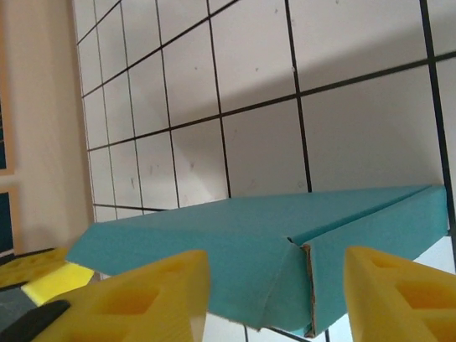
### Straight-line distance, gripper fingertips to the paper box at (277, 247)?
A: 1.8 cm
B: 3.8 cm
A

